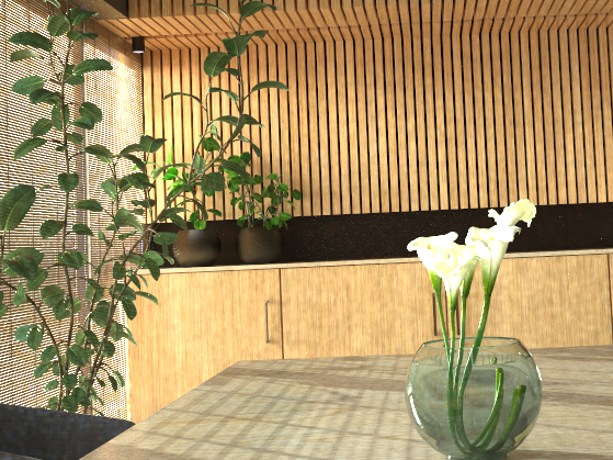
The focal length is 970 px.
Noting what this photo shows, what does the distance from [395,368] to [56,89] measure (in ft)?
11.8

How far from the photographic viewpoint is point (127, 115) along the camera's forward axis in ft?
25.4

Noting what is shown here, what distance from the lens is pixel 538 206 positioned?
7.92m

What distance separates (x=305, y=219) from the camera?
8171 millimetres

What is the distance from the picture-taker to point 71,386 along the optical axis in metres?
5.44

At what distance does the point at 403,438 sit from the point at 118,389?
17.4 feet

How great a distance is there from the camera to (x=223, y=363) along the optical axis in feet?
24.4

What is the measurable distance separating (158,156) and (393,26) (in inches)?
87.2

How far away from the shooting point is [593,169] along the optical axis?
7.67m

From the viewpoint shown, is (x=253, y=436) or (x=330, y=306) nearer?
(x=253, y=436)

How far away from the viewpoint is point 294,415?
8.93 feet

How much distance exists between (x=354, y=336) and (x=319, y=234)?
1.17 metres

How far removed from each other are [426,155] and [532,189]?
936 mm

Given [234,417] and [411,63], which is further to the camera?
[411,63]

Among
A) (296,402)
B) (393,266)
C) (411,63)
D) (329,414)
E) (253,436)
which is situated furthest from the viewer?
(411,63)

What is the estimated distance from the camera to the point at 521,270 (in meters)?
7.15

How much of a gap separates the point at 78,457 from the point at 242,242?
4251 millimetres

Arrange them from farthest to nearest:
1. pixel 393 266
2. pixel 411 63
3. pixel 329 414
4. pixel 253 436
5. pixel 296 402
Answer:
pixel 411 63 → pixel 393 266 → pixel 296 402 → pixel 329 414 → pixel 253 436

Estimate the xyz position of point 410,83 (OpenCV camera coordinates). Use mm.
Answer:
(850, -1193, 7873)

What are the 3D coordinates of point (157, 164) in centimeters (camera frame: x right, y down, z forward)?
(-122, -54, 813)

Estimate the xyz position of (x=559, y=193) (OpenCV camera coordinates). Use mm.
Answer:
(2045, -289, 7708)

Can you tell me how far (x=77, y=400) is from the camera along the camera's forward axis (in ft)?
18.1

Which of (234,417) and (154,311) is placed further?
(154,311)
